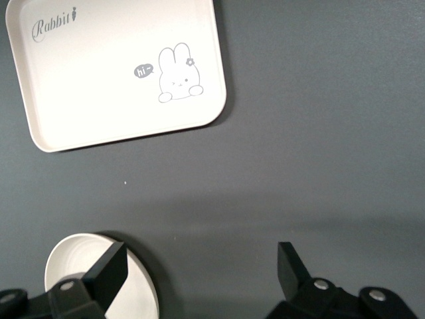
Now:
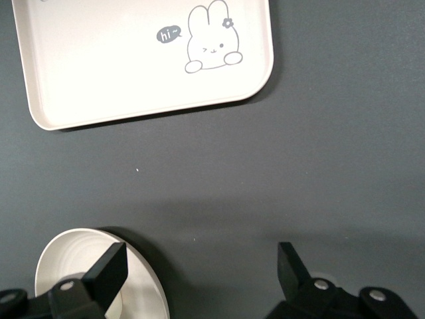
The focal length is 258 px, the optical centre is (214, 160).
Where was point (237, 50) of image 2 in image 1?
[199, 84]
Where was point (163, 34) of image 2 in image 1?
[139, 71]
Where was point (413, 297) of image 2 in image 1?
[343, 273]
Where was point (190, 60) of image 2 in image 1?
[162, 92]
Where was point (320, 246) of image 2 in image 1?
[273, 238]
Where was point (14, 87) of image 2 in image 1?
[16, 115]
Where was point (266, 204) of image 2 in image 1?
[229, 207]
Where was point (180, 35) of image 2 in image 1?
[153, 71]
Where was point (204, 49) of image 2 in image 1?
[173, 83]
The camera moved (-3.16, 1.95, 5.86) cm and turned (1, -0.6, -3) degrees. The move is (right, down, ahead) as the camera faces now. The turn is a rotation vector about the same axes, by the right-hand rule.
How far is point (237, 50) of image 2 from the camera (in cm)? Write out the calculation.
Match in image 1: (199, 84)
Lens distortion: small
Without the rotation = (199, 84) rotated by (-1, 0.6, 3) degrees = (206, 88)
Shift in y = 88 - 50 = 38 px
Pixels from centre = 88 - 160 = -72 px
Depth = (focal length * move down - pixels from centre * move ahead) / shift = (258 * 1.95 - (-72) * 5.86) / 38 = (503.1 - (-421.92)) / 38 = 925.02 / 38 = 24.3 cm
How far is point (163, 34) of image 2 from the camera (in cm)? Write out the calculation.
Match in image 1: (139, 71)
Lens distortion: small
Without the rotation = (139, 71) rotated by (-1, 0.6, 3) degrees = (147, 73)
Shift in y = 73 - 34 = 39 px
Pixels from centre = 73 - 160 = -87 px
Depth = (focal length * move down - pixels from centre * move ahead) / shift = (258 * 1.95 - (-87) * 5.86) / 39 = (503.1 - (-509.82)) / 39 = 1012.92 / 39 = 26.0 cm
